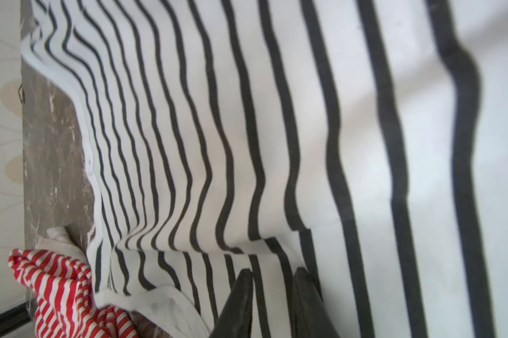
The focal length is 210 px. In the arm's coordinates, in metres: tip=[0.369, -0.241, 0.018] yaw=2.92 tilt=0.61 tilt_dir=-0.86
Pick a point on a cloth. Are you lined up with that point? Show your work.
Cloth: pixel (205, 107)
Spot straight below the gripper: (278, 273)
Offset right in the image ≈ -0.044 m
Offset up in the image ≈ 0.076 m
Image right, in the arm's axes = (cos(yaw), sin(yaw)) = (cos(2.92), sin(2.92)) = (-0.976, 0.220)
Image up, in the arm's axes = (-sin(yaw), cos(yaw)) = (-0.220, -0.976)
Move = offset right × image right + offset up × image up = -0.044 × (-0.976, 0.220) + 0.076 × (-0.220, -0.976) = (0.026, -0.084) m
Goal = tip + move = (0.369, -0.241) + (0.026, -0.084) = (0.395, -0.325) m
Distance to move = √(0.026² + (-0.084)²) = 0.088 m
Lined up (within 0.02 m)? 0.088 ≥ 0.02, so no
